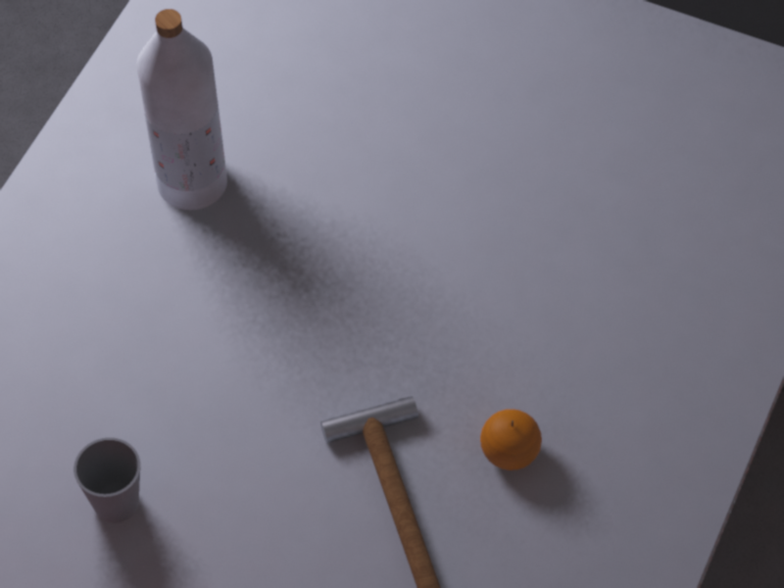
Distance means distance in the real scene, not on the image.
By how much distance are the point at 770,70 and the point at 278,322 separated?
73.1 centimetres

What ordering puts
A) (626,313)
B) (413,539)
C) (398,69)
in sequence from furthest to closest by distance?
(398,69)
(626,313)
(413,539)

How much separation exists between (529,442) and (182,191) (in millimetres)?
545

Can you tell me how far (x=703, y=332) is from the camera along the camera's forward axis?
2494 mm

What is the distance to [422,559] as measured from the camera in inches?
90.89

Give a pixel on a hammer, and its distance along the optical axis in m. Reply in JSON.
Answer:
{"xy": [389, 474], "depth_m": 2.365}

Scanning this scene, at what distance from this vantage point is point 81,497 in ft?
7.812

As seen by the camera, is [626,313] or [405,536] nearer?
[405,536]

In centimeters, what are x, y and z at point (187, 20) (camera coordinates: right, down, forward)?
(-26.9, -36.0, 276.0)

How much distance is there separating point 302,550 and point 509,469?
0.820 feet

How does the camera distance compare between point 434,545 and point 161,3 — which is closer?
point 434,545

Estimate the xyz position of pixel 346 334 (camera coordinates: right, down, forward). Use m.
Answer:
(-0.054, 0.048, 2.496)

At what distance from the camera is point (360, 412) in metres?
2.410

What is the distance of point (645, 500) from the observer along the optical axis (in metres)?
2.374

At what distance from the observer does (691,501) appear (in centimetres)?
237.3

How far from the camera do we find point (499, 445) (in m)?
2.351

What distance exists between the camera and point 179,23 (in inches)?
92.68

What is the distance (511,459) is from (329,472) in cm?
21.0
